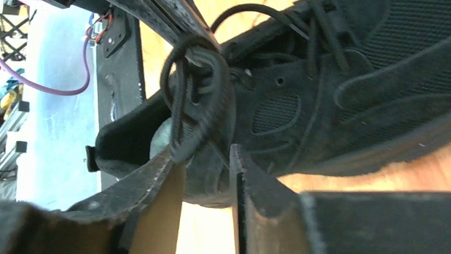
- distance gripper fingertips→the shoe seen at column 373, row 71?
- about 8.4 centimeters
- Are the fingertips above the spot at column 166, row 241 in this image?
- yes
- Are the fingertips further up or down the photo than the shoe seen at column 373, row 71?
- down
